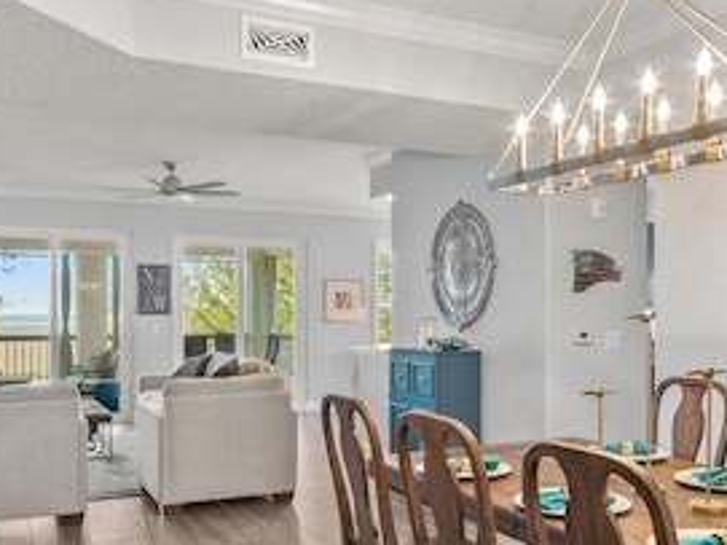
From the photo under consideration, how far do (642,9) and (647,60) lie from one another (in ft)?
1.06

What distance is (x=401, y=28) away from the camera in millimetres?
4153

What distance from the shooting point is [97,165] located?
329 inches

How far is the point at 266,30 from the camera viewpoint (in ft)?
12.8

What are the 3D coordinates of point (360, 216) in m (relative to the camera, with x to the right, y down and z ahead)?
(0.00, -0.73, 11.17)

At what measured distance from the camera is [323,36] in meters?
4.00

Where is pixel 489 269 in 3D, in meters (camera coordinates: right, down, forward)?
(0.96, -0.01, 6.16)

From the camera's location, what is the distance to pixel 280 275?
10913 mm

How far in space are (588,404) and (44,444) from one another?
3290 millimetres

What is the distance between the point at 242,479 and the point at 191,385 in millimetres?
711

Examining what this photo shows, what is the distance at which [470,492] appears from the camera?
2419 millimetres

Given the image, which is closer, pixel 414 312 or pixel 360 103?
pixel 360 103

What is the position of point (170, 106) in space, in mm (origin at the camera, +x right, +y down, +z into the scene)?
(-961, -831, 4375)

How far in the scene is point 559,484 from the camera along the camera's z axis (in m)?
2.55

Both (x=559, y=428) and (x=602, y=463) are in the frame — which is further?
(x=559, y=428)

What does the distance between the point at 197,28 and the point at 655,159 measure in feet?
7.20

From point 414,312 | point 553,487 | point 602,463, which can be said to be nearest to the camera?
point 602,463

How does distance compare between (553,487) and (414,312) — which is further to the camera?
(414,312)

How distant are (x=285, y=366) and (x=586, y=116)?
698cm

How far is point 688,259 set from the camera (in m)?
3.95

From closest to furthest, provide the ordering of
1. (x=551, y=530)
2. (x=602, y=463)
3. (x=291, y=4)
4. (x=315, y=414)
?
1. (x=602, y=463)
2. (x=551, y=530)
3. (x=291, y=4)
4. (x=315, y=414)

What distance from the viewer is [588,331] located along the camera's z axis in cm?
536

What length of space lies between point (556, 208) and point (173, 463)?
2929mm
